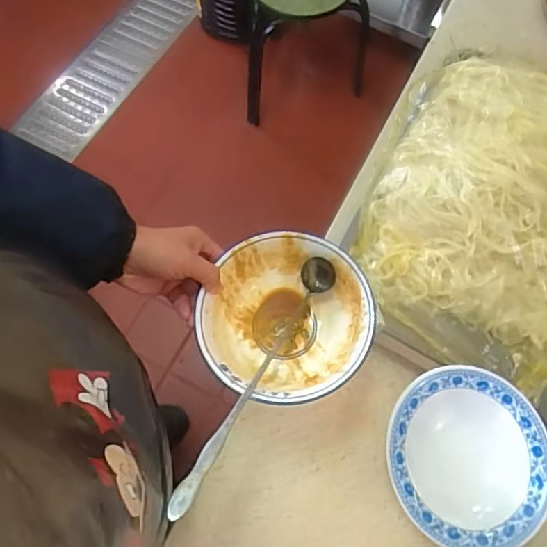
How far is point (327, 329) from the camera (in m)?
0.449
